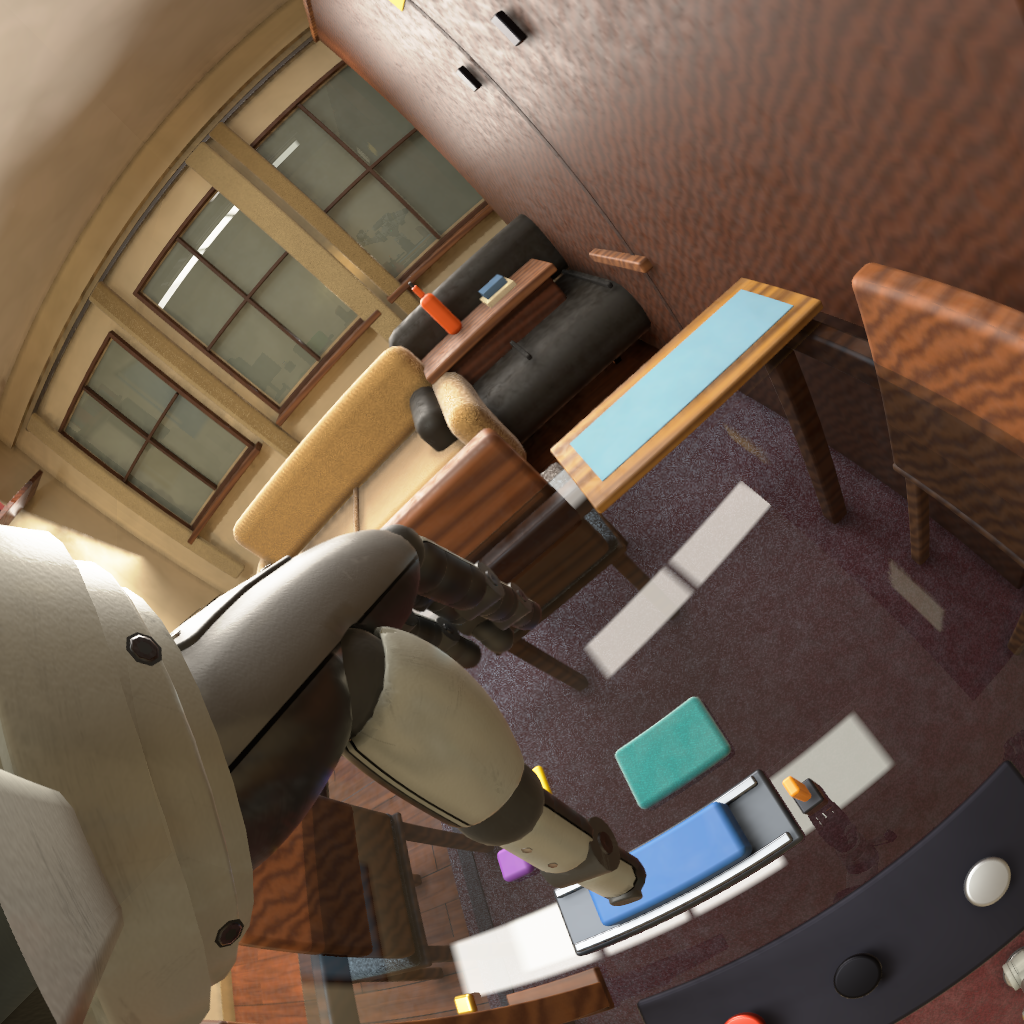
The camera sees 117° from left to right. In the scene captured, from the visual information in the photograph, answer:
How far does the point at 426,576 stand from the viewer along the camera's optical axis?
4.87 inches

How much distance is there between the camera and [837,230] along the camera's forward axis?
0.667 metres

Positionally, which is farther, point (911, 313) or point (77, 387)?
point (77, 387)

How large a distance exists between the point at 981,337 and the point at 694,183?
79.5 centimetres

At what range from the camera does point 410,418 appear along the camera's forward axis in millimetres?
2427

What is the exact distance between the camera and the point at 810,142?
1.790 feet

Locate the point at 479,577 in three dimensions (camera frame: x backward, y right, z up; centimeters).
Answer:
(-14.3, -0.9, -1.9)

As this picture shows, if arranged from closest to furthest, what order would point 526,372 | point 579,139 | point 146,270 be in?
point 579,139 → point 526,372 → point 146,270

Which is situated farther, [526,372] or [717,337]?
[526,372]

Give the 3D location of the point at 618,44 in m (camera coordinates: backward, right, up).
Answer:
(-0.666, 0.208, 0.913)

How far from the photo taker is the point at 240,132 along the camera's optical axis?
2268 mm

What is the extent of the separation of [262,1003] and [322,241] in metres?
4.469

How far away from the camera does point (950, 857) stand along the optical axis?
0.832ft

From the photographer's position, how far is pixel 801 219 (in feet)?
2.397

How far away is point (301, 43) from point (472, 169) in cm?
168.5

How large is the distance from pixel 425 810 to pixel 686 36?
1000mm

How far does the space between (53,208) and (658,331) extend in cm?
343.9

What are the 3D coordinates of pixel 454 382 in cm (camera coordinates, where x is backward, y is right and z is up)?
(-216.9, -25.5, 57.3)

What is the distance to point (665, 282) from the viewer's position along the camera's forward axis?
1580 millimetres

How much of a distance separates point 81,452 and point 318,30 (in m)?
3.340

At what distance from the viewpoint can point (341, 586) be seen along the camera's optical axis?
0.265ft

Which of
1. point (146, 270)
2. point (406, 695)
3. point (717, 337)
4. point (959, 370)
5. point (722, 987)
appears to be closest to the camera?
point (406, 695)
